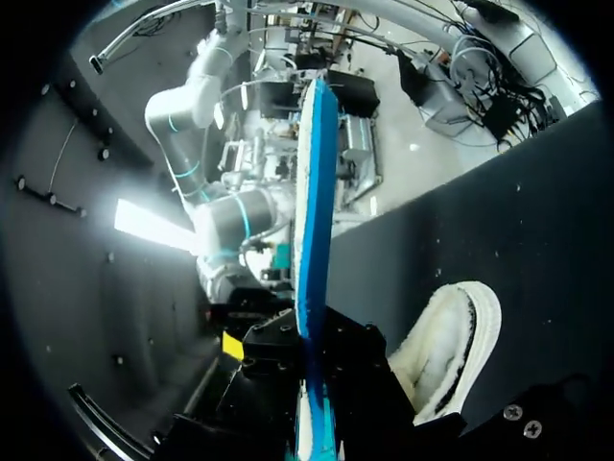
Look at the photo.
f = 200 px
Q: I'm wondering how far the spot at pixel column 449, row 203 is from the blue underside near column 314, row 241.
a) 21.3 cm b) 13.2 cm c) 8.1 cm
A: a)
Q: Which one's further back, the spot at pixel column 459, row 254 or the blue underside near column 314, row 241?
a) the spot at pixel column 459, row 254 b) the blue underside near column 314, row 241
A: a)
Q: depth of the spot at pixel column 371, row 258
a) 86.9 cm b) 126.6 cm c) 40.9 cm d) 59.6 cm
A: c)
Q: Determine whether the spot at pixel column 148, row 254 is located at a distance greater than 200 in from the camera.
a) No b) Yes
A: a)
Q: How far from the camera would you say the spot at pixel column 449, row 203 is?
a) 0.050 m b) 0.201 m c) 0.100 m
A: b)
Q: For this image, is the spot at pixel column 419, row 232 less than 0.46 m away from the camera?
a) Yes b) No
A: a)
